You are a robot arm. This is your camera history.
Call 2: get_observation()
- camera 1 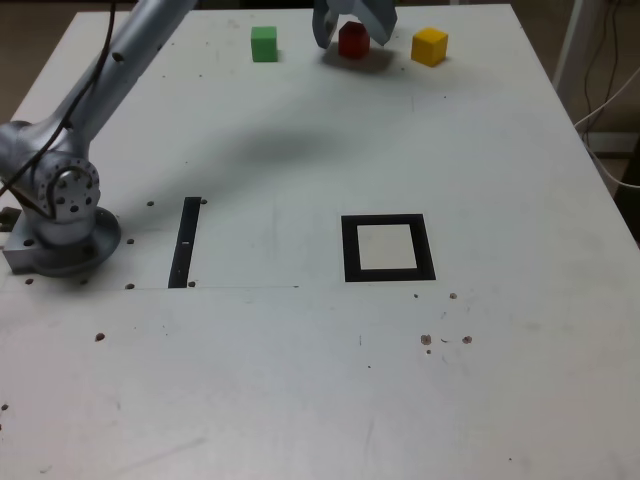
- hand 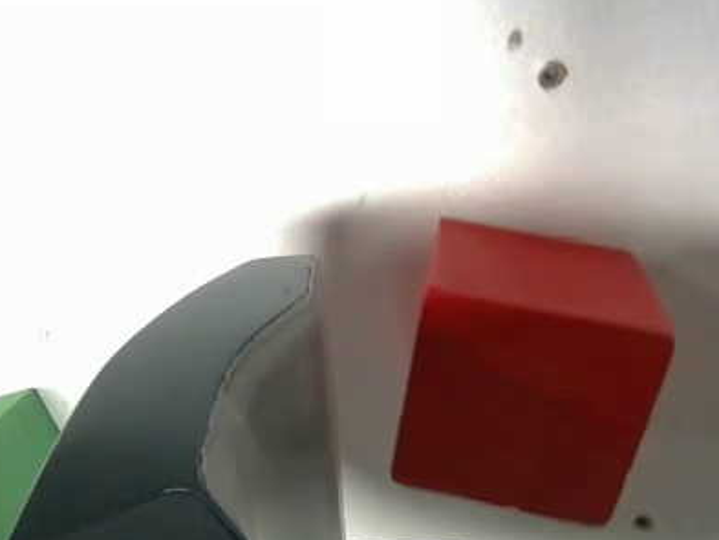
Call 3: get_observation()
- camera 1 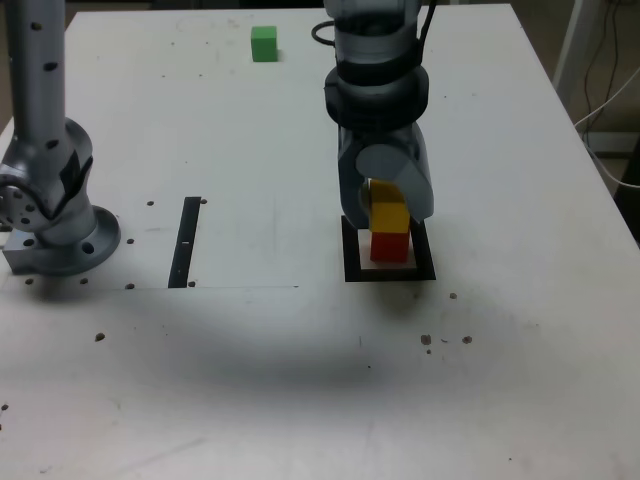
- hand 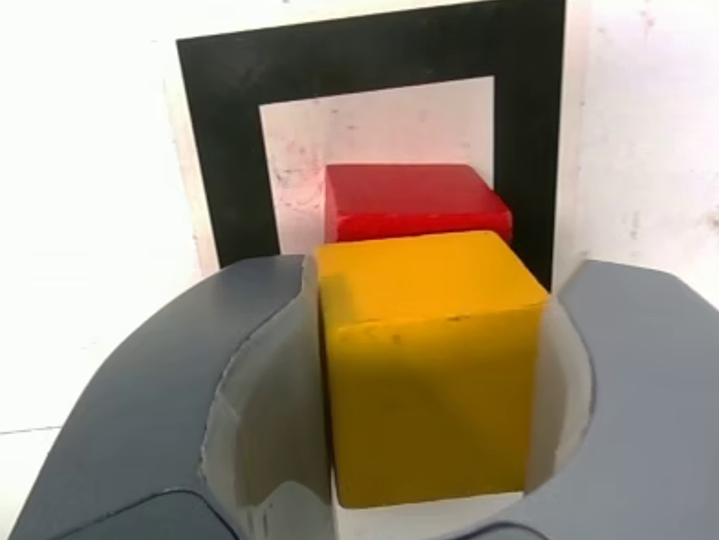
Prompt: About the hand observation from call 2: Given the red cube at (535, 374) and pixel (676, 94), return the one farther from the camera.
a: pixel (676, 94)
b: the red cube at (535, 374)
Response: a

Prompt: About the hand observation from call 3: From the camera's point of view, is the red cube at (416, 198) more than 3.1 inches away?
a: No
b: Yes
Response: b

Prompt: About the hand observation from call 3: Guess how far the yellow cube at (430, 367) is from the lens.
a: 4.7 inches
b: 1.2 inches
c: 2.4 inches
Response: a

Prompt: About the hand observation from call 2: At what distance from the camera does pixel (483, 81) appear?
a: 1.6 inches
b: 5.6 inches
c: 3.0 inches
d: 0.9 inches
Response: b

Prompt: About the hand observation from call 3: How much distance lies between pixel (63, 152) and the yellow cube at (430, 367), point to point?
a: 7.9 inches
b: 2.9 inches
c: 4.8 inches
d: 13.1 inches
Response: c

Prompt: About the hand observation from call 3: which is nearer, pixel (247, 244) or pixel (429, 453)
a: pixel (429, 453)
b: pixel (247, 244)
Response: a

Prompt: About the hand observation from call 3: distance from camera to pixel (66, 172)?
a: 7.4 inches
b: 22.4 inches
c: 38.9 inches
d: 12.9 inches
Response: a

